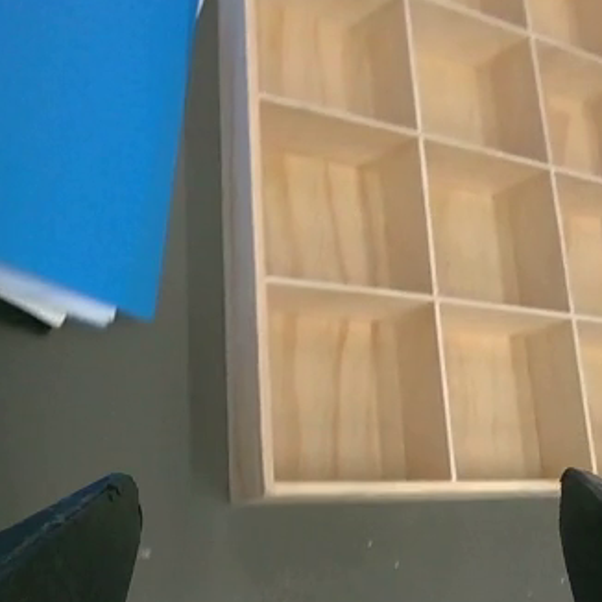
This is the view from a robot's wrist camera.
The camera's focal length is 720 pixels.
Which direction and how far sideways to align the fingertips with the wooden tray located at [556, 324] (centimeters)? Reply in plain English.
Roughly 14.0cm to the right for the wooden tray.
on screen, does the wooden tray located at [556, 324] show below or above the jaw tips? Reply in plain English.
The wooden tray located at [556, 324] appears above the jaw tips in the camera image.
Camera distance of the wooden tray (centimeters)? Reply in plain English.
About 48.3cm from the camera.
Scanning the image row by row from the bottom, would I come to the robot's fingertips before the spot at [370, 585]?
No.
